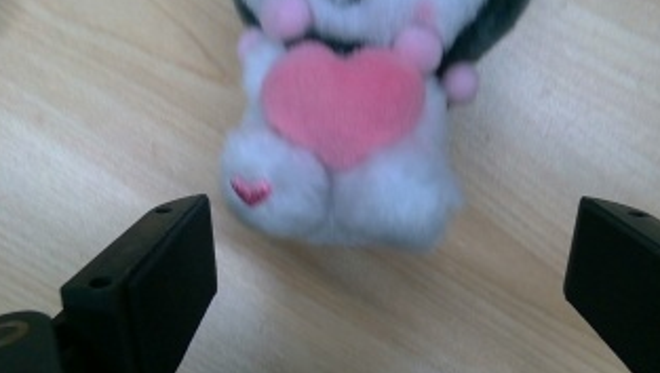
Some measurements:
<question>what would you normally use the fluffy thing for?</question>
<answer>it's normally used for cuddling, playing with or as a cute decoration.</answer>
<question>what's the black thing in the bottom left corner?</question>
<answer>part of the gripper</answer>
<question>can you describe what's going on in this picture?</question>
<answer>a fluffy pale grey plush toy with pink hearts is lying on a light wood-grain surface, with its top cut off by the edge of the photo. two black gripper jaws stick in from the lower left and right. the picture is a bit blurry.</answer>
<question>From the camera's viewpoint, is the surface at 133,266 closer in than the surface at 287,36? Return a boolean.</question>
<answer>true</answer>
